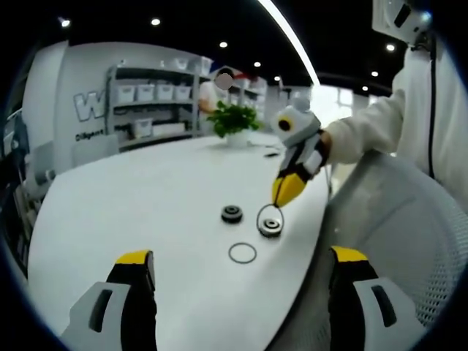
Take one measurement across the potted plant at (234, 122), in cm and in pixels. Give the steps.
Actual size ≈ 25.3 cm
Opposite edges: (216, 109), (248, 132)
Size in pixels = √((248 - 216)² + (132 - 109)²) = 39 px
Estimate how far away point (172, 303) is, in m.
0.134
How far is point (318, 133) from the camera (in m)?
0.230
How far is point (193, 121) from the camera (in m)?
2.492
